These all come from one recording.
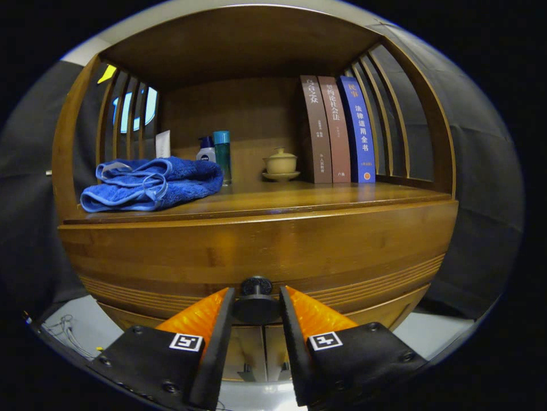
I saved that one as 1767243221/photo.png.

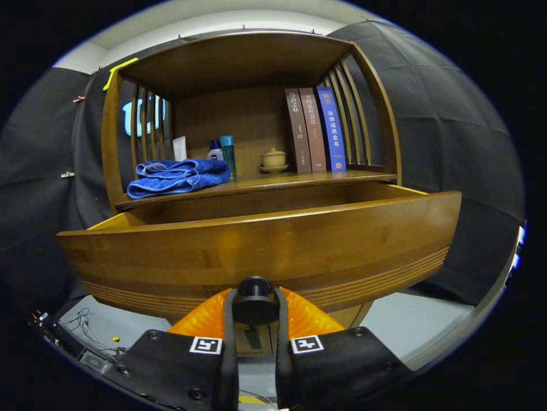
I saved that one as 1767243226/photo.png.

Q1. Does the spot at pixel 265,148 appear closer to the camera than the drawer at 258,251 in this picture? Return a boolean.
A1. false

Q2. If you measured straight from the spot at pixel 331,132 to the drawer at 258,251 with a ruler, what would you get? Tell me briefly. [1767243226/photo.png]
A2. 406 millimetres

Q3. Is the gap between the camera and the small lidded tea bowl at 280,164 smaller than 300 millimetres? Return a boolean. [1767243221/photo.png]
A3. false

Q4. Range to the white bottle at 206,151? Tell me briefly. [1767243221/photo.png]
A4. Depth: 409 millimetres.

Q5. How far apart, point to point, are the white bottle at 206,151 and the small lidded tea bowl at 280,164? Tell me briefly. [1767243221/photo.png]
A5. It comes to 180 millimetres.

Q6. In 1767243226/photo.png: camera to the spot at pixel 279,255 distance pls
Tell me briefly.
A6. Maybe 145 millimetres.

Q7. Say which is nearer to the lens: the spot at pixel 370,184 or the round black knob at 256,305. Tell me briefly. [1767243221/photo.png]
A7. The round black knob at 256,305 is closest.

